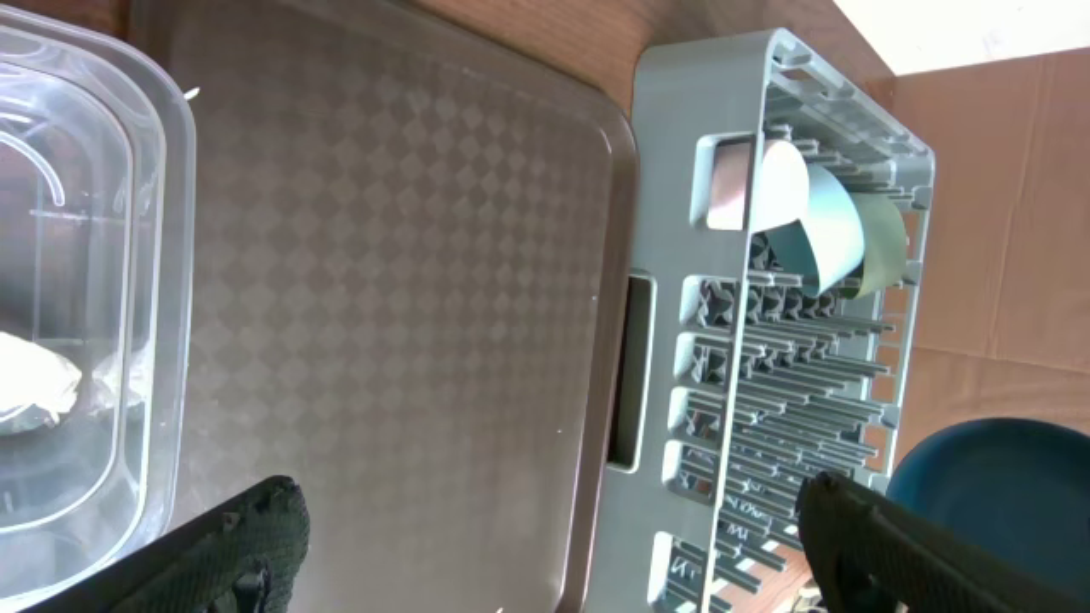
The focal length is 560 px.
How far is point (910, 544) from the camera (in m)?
0.067
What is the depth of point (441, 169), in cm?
30.7
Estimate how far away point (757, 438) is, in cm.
53.6
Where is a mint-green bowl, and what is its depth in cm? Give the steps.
Pixel: (884, 252)
Edge pixels: (874, 292), (882, 196)
Apparent span = √((882 - 874)² + (292 - 196)²) = 96 px
Physical span ≈ 9.9 cm
Distance = focal length · physical span / apparent span = 560 · 9.9 / 96 = 57.8 cm
